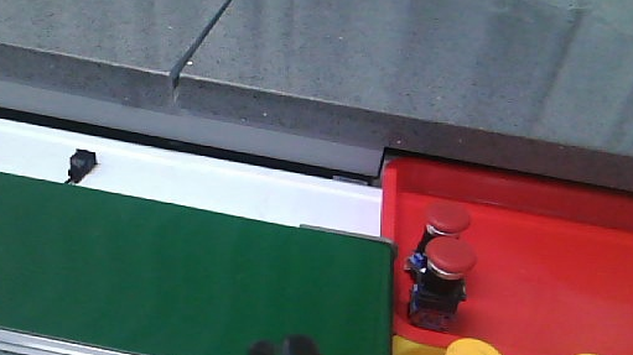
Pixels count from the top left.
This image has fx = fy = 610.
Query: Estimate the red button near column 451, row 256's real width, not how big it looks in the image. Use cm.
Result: Around 4 cm, I'd say.
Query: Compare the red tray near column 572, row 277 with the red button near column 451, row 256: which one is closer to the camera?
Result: The red button is the nearer one.
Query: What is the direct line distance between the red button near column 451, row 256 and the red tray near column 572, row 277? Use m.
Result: It's about 0.18 m.
